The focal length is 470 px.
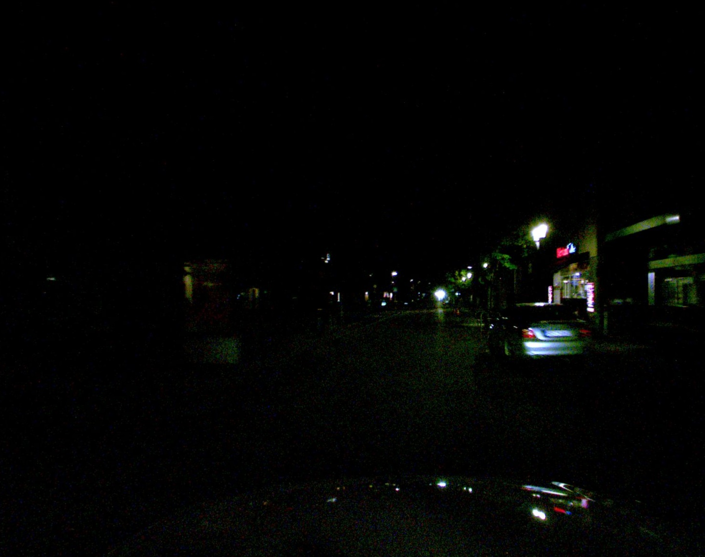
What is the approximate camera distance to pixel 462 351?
13.0 m

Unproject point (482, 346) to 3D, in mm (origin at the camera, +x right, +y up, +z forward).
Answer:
(4280, -2136, 14301)

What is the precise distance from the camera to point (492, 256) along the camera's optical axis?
73.5ft

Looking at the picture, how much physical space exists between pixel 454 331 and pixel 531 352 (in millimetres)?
10821

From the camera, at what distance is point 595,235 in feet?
61.6

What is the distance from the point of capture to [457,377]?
8724 millimetres

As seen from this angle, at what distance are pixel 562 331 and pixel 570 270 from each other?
15.2 meters

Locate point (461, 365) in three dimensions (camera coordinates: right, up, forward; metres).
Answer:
(2.58, -1.96, 10.30)

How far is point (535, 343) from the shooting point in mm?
9383

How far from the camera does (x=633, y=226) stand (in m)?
14.9

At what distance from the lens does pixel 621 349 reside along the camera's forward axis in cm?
1195

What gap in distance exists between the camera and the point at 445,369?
9785 millimetres

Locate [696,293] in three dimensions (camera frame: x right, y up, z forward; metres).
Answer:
(9.49, -0.40, 11.65)

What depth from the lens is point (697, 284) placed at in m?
11.6
